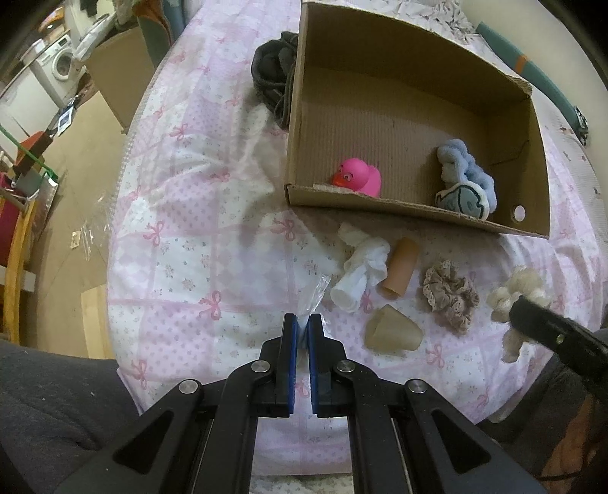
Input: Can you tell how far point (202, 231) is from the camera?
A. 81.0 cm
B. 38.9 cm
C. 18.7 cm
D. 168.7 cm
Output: C
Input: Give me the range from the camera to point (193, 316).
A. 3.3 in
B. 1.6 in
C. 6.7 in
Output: C
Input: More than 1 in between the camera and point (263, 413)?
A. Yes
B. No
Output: A
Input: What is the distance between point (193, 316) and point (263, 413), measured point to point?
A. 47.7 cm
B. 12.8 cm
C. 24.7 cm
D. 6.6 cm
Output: B
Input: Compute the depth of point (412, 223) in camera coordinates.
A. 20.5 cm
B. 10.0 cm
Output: A
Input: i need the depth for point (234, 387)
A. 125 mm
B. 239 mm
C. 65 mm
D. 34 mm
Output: C
